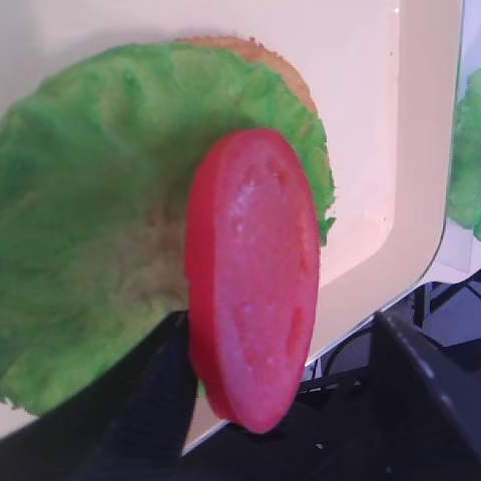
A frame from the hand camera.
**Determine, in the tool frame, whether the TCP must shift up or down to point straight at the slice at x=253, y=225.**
up

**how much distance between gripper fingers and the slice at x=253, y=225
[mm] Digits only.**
27

